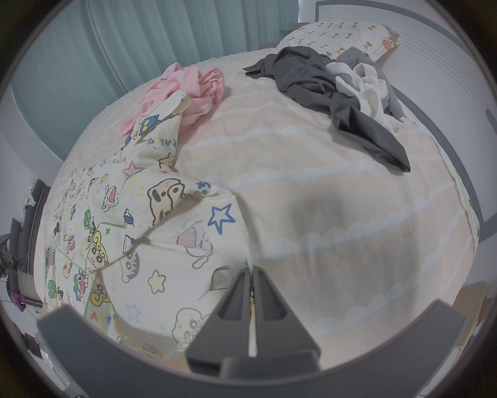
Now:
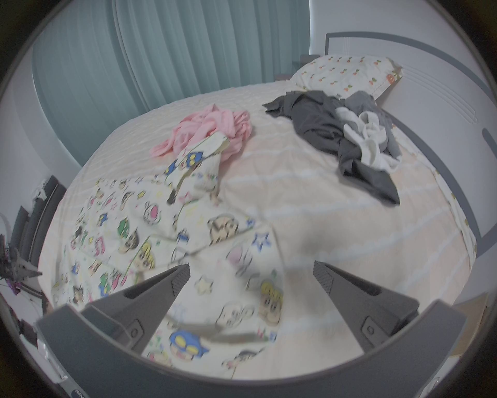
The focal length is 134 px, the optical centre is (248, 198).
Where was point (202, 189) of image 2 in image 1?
[151, 156]
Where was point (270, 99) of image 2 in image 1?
[252, 63]
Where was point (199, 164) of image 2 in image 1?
[153, 129]
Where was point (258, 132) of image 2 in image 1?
[234, 93]
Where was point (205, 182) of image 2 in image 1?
[156, 148]
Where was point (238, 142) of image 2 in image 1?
[206, 102]
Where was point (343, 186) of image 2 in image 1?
[338, 146]
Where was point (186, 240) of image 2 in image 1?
[132, 223]
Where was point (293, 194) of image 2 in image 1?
[272, 156]
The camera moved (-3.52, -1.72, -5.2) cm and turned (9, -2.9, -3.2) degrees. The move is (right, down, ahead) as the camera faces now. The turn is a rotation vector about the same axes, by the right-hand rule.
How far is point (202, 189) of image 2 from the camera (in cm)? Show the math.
Same point in image 1: (151, 156)
Lens distortion: too large to triangulate
Depth by eye ≈ 19.3 cm
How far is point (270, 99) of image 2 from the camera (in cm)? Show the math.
Same point in image 1: (252, 63)
Lens distortion: too large to triangulate
Depth by eye ≈ 52.3 cm
